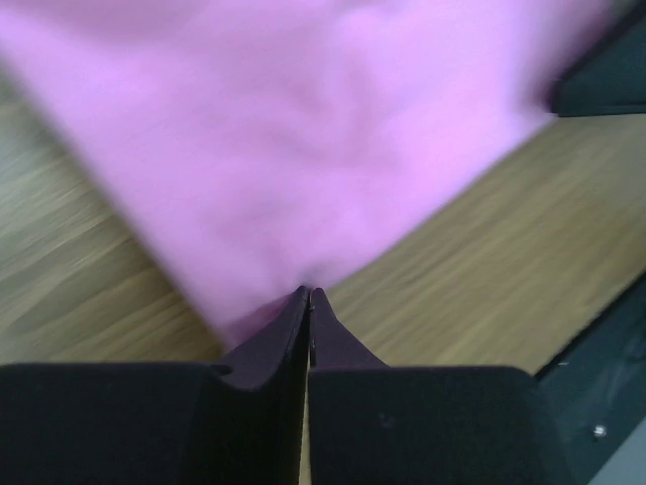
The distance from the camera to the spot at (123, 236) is 0.124 meters.
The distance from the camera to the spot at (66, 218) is 0.116 meters.
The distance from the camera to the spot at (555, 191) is 0.220 meters.
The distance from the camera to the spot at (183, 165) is 0.124 meters.
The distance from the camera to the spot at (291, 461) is 0.075 meters.
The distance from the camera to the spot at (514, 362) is 0.233 meters.
